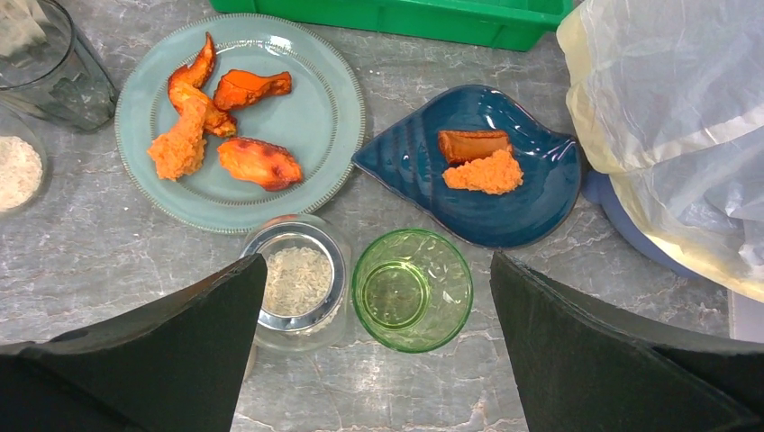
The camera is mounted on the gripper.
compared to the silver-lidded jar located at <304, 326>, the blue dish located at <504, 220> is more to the right in this shot.
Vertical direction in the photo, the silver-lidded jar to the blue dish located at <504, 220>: up.
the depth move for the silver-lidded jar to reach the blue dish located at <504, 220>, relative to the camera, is farther
